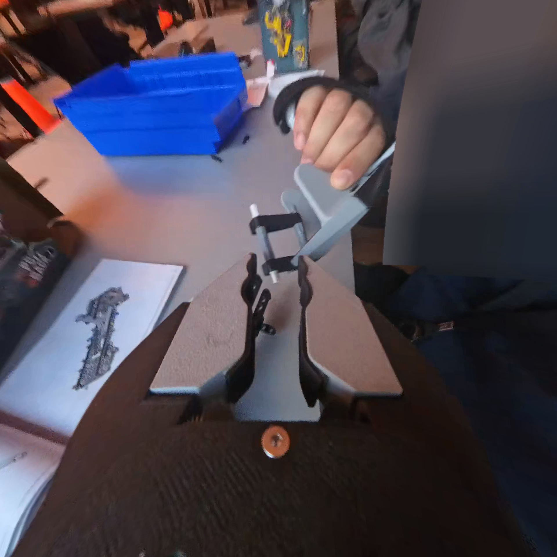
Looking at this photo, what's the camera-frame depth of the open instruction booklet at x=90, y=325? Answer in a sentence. The picture puts the open instruction booklet at x=90, y=325 at a depth of 0.266 meters.
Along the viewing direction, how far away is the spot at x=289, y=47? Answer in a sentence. The depth of the spot at x=289, y=47 is 0.614 meters.
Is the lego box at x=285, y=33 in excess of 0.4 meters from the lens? Yes.
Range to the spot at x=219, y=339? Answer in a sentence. The depth of the spot at x=219, y=339 is 0.078 meters.
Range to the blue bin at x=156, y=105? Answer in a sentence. The z-distance from the camera to the blue bin at x=156, y=105 is 0.382 meters.
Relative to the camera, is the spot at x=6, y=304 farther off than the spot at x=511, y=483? Yes.
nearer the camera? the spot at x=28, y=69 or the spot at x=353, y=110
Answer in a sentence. For the spot at x=28, y=69 versus the spot at x=353, y=110, closer to the camera is the spot at x=353, y=110.
